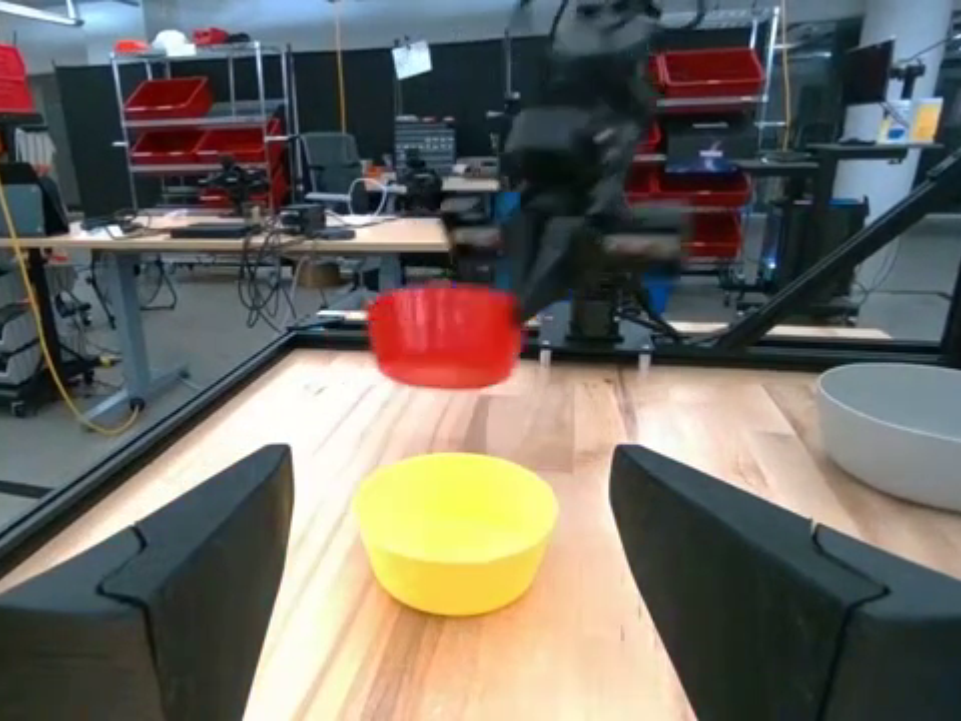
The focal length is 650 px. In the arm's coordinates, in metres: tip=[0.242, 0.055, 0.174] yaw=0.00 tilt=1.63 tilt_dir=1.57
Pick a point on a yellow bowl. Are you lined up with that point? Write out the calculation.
Yellow bowl: pixel (457, 525)
Spot straight below the gripper: below the image
Gap right in the image ≈ 0.025 m
Gap up in the image ≈ 0.261 m
Image right, in the arm's axes = (cos(yaw), sin(yaw)) = (cos(0.00), sin(0.00)) = (1.000, 0.000)
Image up, in the arm's axes = (-sin(yaw), cos(yaw)) = (0.000, 1.000)
Move = gap right × image right + gap up × image up = 0.025 × (1.000, 0.000) + 0.261 × (0.000, 1.000) = (0.025, 0.261) m
Target = tip + move = (0.242, 0.055) + (0.025, 0.261) = (0.267, 0.316) m
Length of the move = √(0.025² + 0.261²) = 0.262 m
Lined up (within 0.02 m)? 0.262 ≥ 0.02, so no
